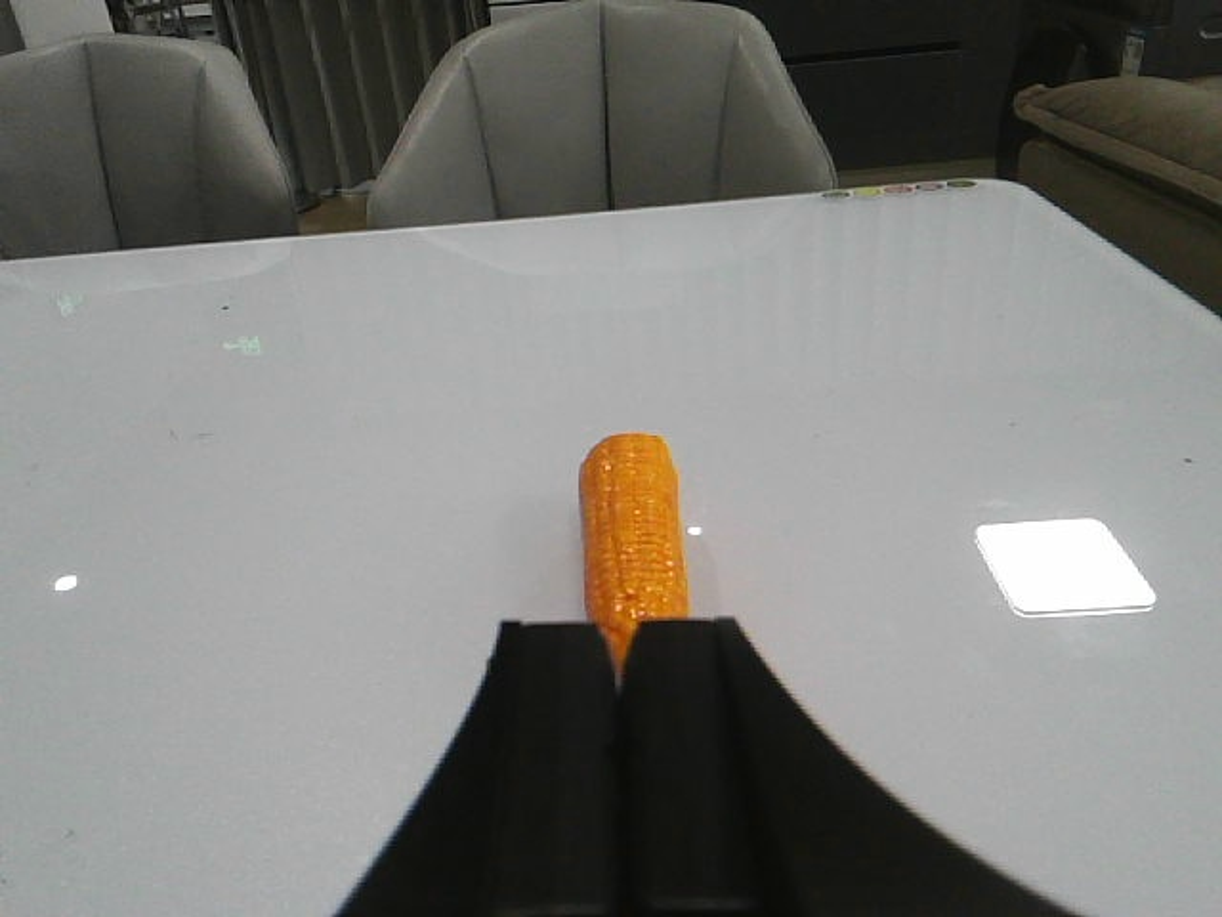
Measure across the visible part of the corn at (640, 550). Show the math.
Real size ≈ 3.8 cm
Edges: (586, 556), (683, 547)
Apparent size = sqrt((683 - 586)^2 + (556 - 547)^2) = 97 px
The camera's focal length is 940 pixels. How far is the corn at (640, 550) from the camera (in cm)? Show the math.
Distance = focal length * real size / apparent size = 940 * 3.8 / 97 = 36.8 cm
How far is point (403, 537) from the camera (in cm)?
44.4
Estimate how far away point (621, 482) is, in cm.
39.0
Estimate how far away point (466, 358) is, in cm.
61.7
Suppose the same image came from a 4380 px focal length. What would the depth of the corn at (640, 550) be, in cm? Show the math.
Distance = focal length * real size / apparent size = 4380 * 3.8 / 97 = 171.6 cm
